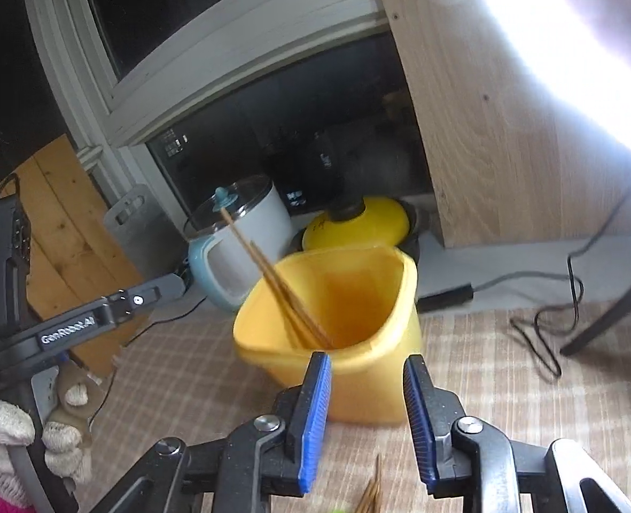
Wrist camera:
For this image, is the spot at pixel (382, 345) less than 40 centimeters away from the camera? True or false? true
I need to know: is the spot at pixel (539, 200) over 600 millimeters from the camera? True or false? false
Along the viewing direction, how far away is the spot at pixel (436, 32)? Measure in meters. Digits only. 0.301
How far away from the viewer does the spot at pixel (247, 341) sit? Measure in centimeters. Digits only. 26.1
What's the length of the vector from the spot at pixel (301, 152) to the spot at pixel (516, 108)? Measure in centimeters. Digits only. 38.1
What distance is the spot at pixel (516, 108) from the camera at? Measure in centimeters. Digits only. 30.9
